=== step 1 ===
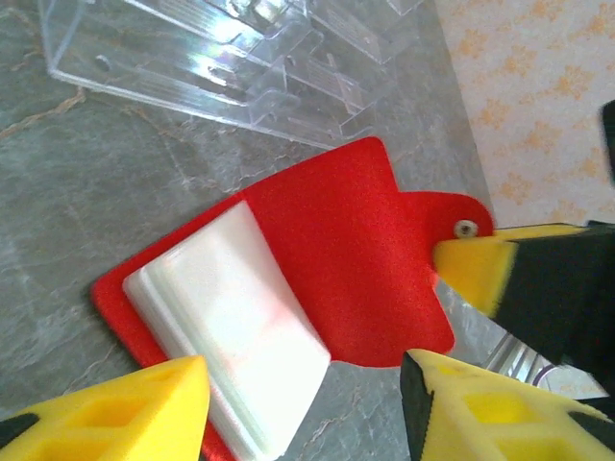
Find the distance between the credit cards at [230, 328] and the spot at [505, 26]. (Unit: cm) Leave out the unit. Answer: 76.7
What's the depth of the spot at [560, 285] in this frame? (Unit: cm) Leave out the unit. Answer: 15.2
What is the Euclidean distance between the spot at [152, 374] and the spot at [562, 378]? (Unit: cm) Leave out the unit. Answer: 76.8
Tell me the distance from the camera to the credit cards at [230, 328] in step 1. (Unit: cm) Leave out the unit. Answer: 15.2
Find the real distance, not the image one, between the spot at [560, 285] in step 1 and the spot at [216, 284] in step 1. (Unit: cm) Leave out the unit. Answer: 14.0
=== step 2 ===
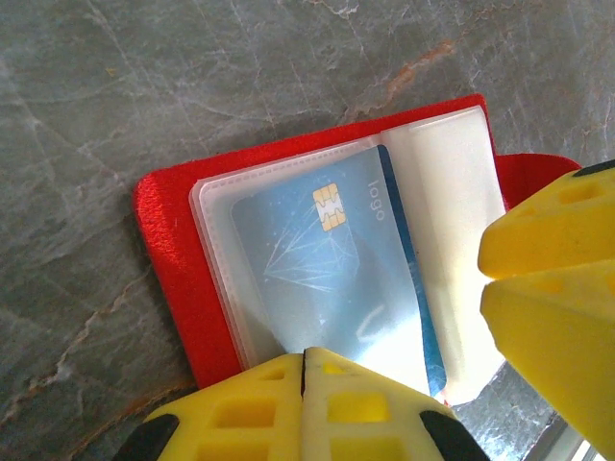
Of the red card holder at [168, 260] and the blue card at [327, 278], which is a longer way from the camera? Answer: blue card
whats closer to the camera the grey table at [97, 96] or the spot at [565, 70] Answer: grey table at [97, 96]
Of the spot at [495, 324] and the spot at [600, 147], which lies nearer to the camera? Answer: spot at [495, 324]
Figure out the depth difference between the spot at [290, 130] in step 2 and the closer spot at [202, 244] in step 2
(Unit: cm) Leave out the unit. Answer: 2.4
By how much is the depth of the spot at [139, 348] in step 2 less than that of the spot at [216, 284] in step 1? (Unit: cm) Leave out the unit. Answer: 7.2
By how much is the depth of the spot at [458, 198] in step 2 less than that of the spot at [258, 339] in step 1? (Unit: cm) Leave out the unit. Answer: 3.2
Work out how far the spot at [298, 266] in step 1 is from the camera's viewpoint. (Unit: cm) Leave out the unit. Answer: 18.7
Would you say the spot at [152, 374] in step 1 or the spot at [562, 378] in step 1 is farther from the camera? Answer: spot at [562, 378] in step 1
